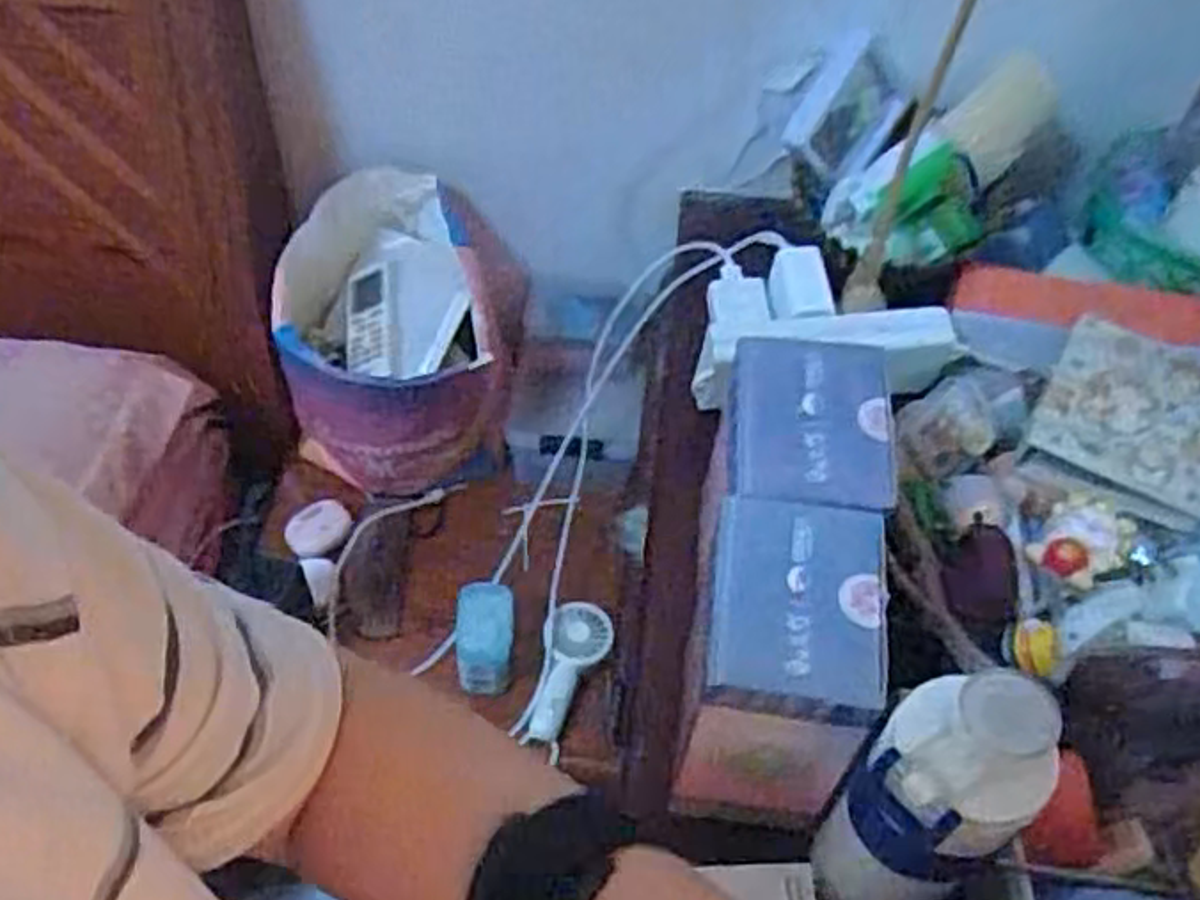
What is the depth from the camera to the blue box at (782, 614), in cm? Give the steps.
Edges: (795, 503), (797, 715)
Actual size across the view ≈ 10.4 cm
Size in pixels = √((797 − 795)² + (715 − 503)²) = 212 px
Focal length ≈ 1130 px
Depth = focal length × actual size / size in pixels = 1130 × 10.4 / 212 = 55.4 cm
